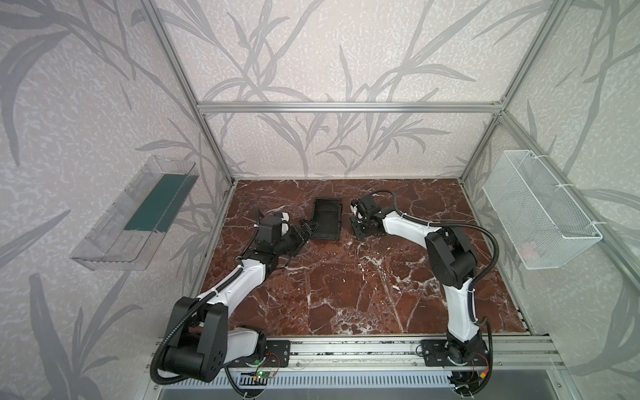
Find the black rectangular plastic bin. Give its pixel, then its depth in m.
(316, 228), 0.817 m
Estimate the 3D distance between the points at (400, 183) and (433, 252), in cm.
70.7
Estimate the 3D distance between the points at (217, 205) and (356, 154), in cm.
70.4
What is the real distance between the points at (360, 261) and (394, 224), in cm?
31.8
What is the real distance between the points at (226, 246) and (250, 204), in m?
0.224
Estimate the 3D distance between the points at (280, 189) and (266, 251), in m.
0.561
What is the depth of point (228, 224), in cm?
107.0
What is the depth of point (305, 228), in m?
0.774
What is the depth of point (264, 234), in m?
0.671
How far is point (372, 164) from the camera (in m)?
1.226
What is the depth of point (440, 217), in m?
1.091
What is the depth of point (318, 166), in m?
1.226
